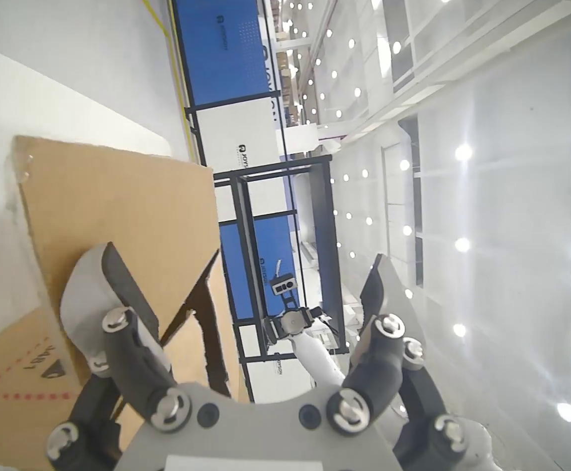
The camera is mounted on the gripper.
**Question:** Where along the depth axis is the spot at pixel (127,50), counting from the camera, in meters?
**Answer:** I'd say 1.634m.

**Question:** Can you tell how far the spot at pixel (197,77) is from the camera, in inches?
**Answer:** Around 106.4in.

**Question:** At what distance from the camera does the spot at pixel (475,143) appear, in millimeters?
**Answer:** The camera is 4004mm from the spot at pixel (475,143).

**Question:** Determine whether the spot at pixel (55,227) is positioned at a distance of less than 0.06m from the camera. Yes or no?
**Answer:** no

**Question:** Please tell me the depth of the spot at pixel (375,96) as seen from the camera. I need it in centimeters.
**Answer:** 465.1cm.

